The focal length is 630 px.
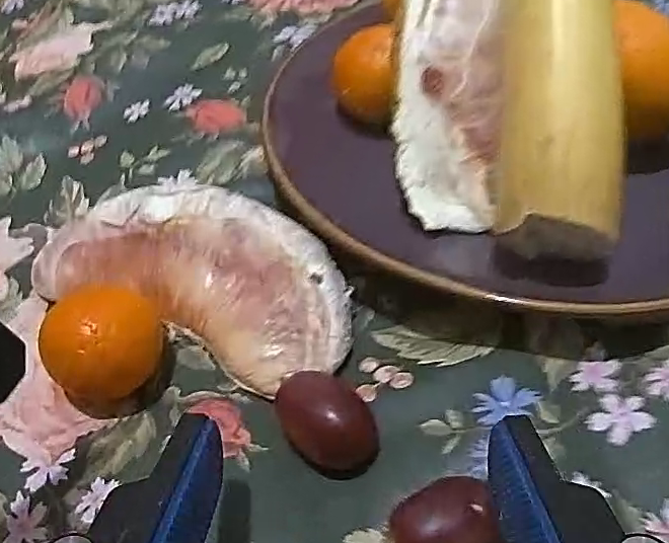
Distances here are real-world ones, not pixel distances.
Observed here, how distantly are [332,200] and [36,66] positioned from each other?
167 mm

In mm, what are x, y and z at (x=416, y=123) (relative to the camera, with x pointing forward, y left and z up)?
(180, -24, 43)

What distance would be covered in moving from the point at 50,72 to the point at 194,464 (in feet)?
0.709

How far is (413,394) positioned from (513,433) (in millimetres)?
49

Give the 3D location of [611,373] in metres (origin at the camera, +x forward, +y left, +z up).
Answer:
(0.152, -0.073, -0.027)

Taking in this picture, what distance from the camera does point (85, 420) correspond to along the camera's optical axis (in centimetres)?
15.6

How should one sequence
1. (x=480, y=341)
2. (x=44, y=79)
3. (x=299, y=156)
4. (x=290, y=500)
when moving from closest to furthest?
(x=290, y=500) < (x=480, y=341) < (x=299, y=156) < (x=44, y=79)

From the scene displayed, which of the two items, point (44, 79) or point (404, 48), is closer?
point (404, 48)

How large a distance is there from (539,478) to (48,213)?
186 mm

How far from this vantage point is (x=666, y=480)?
0.429 feet

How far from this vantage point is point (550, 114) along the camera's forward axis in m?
0.146

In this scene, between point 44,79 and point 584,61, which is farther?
point 44,79

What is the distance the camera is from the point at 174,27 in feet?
0.900

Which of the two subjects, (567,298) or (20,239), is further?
(20,239)

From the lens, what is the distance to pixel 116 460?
0.485 feet

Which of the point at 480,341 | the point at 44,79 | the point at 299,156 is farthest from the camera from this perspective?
the point at 44,79

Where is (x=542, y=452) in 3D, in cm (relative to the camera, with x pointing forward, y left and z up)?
(10.2, -3.6, -3.1)

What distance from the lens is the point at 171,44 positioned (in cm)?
26.6

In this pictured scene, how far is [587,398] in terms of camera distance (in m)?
0.149

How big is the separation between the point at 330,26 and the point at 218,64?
0.163 feet

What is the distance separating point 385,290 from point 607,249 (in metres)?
0.064

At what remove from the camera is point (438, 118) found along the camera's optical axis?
17.8 cm

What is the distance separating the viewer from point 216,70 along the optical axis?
249mm
